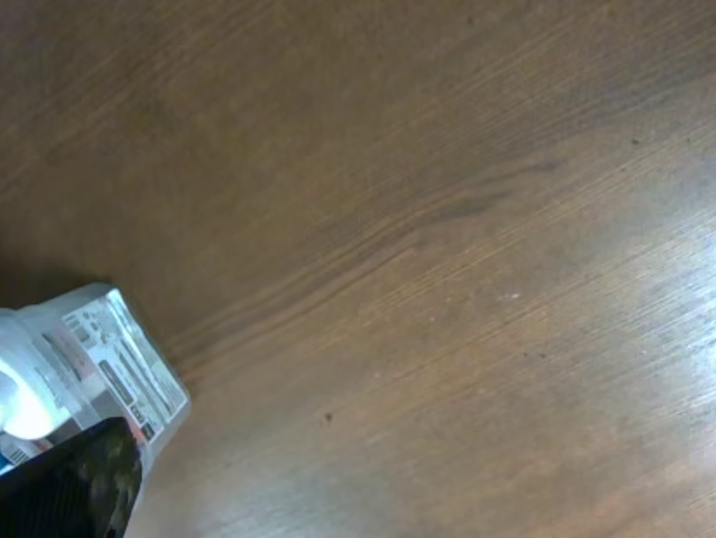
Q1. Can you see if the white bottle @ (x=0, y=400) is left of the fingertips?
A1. Yes.

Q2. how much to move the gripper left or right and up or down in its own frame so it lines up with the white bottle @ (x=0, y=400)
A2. Left: 20.8 cm, down: 11.9 cm.

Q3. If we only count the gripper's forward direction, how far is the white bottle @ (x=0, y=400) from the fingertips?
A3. Around 15.1 cm.

